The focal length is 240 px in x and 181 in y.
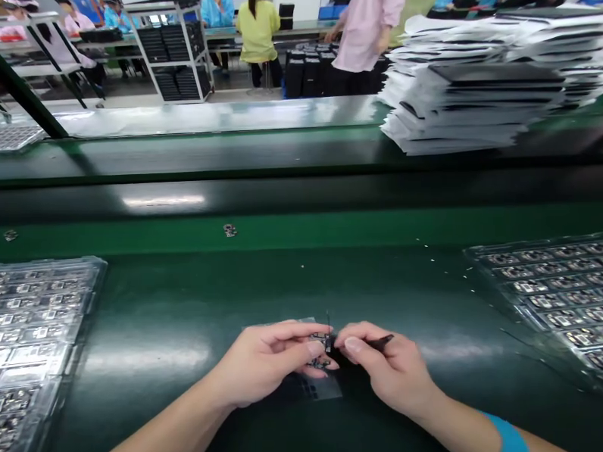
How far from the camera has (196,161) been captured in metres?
0.675

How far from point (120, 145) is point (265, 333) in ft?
2.941

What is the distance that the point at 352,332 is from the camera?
0.811ft

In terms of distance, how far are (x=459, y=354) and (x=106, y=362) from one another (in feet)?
1.532

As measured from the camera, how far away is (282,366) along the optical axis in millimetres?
202

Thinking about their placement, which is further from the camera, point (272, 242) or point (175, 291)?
point (272, 242)

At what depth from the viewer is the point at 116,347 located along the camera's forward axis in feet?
0.899

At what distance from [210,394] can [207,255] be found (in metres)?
0.278

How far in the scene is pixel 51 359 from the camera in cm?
22.9

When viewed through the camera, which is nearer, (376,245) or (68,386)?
(68,386)

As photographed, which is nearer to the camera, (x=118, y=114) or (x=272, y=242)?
(x=272, y=242)

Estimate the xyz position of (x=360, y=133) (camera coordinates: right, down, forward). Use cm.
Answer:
(17.9, -38.7, 87.0)

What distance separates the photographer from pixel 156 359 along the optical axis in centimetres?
26.8

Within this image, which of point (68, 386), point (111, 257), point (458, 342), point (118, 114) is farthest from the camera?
point (118, 114)

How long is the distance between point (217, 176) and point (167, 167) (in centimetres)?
14.7

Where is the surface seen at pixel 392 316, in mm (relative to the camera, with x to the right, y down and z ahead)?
(131, 179, 369)

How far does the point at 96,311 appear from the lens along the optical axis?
30.4 centimetres

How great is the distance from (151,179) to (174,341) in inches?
21.67

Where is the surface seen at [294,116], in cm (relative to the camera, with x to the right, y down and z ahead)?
(-11.0, -158.0, 286.7)

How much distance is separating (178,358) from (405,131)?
0.846 m

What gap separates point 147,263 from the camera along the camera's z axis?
0.387m

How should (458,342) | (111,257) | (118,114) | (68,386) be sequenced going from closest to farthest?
(68,386) < (458,342) < (111,257) < (118,114)

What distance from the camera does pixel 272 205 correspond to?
56.7cm
